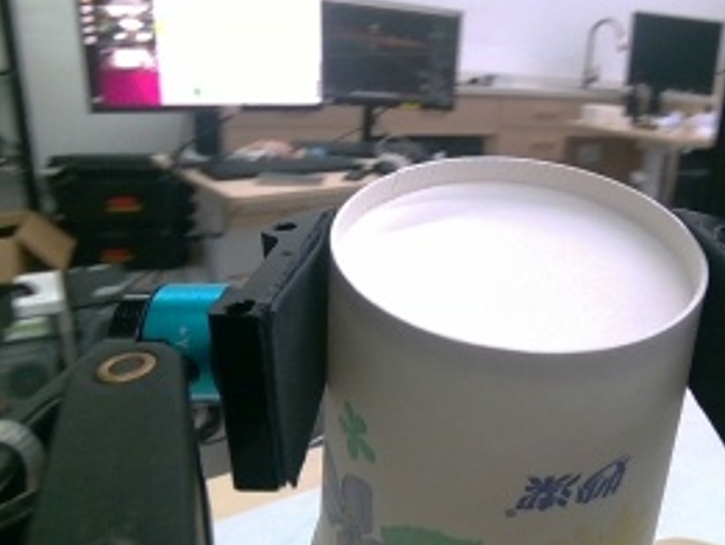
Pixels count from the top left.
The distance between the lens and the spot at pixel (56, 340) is 140 cm.
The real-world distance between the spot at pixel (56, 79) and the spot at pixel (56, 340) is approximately 172 cm.
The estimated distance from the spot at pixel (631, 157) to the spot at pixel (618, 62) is 133 cm.
